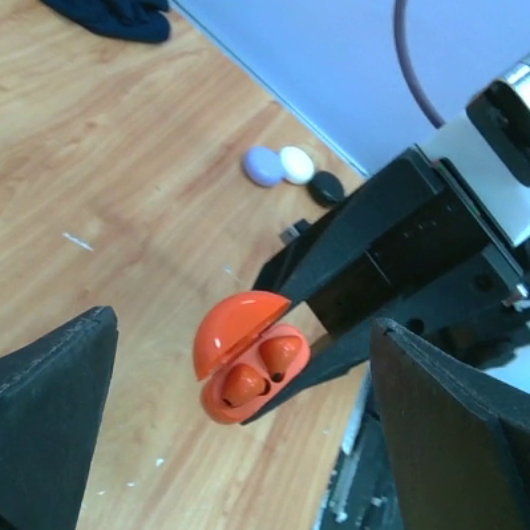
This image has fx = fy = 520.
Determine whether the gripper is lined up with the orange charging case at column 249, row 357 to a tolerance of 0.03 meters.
no

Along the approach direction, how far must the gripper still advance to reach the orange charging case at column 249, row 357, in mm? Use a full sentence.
The remaining forward travel before the fingers are even with the orange charging case at column 249, row 357 is 16 millimeters.

